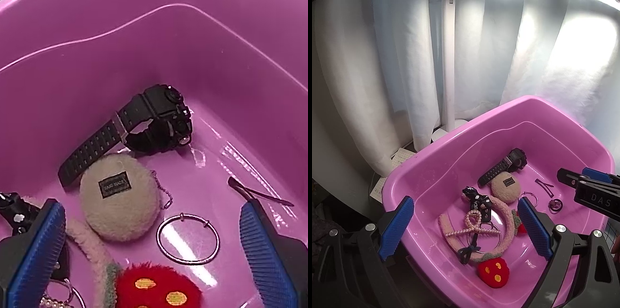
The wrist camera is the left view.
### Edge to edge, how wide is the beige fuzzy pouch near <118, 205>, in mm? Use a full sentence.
The real-world width of the beige fuzzy pouch near <118, 205> is close to 72 mm.

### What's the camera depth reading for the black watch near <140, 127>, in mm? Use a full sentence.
The black watch near <140, 127> appears at a camera distance of 281 mm.

